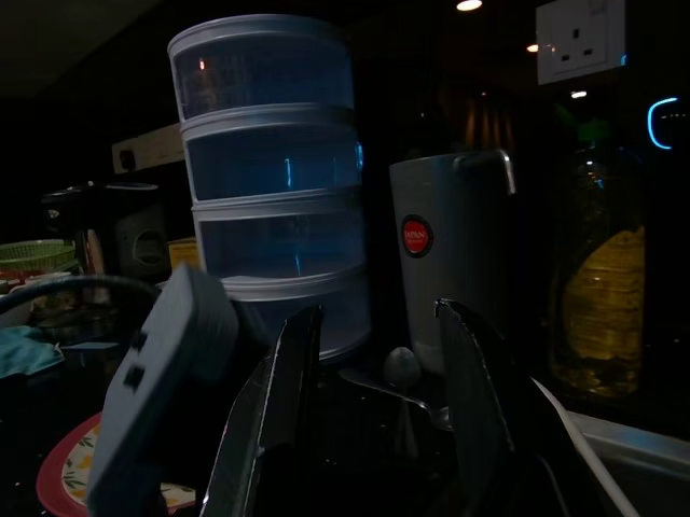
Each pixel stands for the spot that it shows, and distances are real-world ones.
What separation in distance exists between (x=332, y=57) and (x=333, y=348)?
37.4 cm

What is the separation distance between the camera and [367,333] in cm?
61.0

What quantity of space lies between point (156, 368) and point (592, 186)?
1.377 ft

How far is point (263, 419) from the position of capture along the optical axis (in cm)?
6.9

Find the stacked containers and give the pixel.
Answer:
(270, 173)

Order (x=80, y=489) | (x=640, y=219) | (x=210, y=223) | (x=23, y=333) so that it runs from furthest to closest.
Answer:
(x=23, y=333) → (x=210, y=223) → (x=640, y=219) → (x=80, y=489)

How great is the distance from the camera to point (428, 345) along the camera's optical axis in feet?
1.635

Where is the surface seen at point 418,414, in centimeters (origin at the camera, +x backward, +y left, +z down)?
(-42.2, -7.1, 16.3)

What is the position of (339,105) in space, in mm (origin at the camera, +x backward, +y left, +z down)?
(-594, 9, -192)

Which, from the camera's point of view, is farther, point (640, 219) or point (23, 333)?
point (23, 333)

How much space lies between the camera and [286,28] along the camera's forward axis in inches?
19.77

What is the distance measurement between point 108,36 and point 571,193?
0.964 m

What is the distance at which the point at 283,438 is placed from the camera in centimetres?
6.6

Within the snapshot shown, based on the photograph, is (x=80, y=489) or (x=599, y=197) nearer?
(x=80, y=489)

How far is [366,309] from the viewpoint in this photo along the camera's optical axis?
0.636 metres

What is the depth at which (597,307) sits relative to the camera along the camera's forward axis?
43.5 centimetres

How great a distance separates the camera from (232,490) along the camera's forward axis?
2.41 inches

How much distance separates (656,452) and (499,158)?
29.2cm
